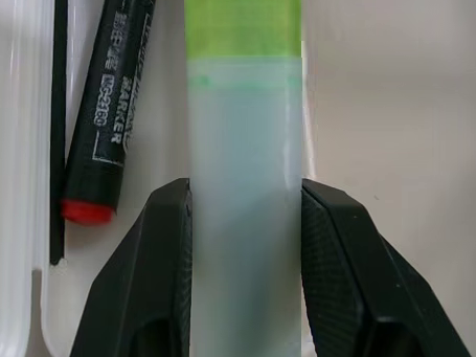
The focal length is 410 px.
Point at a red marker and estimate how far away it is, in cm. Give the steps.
Pixel: (105, 126)
Edges: (91, 59), (141, 69)
Size in pixels = √((141 - 91)² + (69 - 59)²) = 51 px
Actual size ≈ 1.7 cm
Depth = focal length · actual size / size in pixels = 410 · 1.7 / 51 = 13.7 cm
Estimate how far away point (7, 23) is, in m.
0.118
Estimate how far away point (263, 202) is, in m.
0.086
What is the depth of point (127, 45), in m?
0.137
